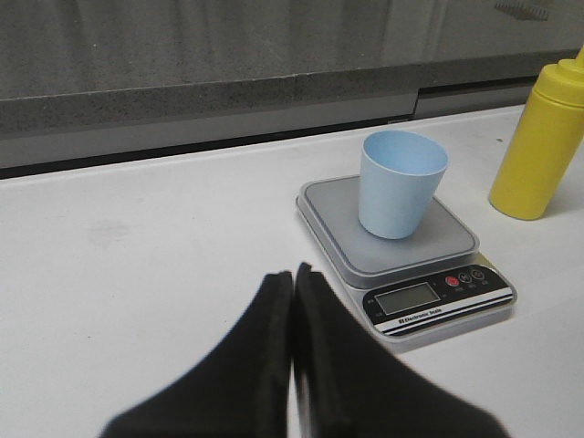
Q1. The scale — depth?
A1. Approximately 15.6 in

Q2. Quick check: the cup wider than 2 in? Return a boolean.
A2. True

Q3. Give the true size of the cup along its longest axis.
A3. Approximately 4.0 in

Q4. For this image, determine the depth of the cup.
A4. Approximately 16.9 in

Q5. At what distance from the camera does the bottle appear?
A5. Approximately 17.9 in

